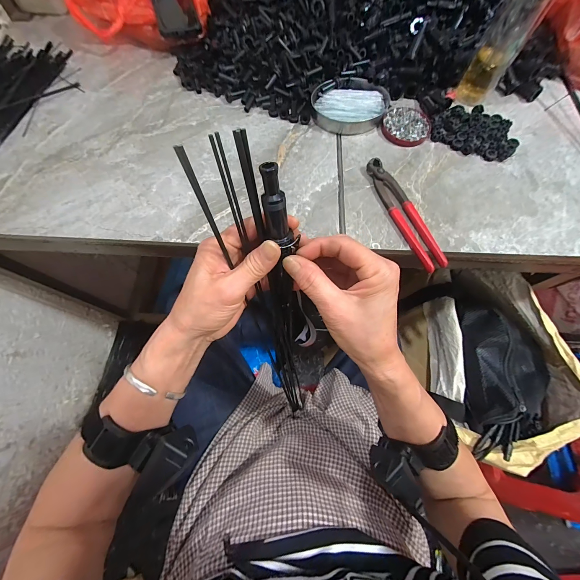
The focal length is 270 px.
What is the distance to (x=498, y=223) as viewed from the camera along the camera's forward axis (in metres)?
0.400

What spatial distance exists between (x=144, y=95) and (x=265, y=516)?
27.26 inches

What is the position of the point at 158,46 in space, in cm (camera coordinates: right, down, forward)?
(-26.0, -48.1, 52.6)

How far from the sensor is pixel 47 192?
40.6 cm

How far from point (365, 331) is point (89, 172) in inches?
19.17

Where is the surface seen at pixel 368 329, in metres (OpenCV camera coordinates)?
(0.062, 0.031, 0.210)

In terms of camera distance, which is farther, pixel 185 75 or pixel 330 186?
pixel 185 75

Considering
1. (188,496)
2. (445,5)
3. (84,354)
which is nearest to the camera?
(188,496)

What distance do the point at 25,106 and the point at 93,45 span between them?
0.198 meters

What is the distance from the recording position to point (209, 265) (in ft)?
0.743

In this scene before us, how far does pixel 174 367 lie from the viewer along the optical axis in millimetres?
242

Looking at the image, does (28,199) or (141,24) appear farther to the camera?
(141,24)

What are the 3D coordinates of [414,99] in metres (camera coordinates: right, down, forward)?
(0.231, -0.354, 0.492)

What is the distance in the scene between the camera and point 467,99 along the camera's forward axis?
1.663 ft

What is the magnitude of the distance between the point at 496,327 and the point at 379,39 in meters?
0.590

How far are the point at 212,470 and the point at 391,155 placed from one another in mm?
573

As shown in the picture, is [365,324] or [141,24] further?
[141,24]

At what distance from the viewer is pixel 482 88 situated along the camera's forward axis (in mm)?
485

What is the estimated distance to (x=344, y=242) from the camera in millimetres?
217

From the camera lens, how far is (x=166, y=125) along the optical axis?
1.533 feet

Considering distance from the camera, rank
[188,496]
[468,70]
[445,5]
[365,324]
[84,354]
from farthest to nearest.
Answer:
[84,354], [445,5], [468,70], [188,496], [365,324]

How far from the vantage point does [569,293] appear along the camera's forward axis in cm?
105.3

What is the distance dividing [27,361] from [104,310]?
0.255 m
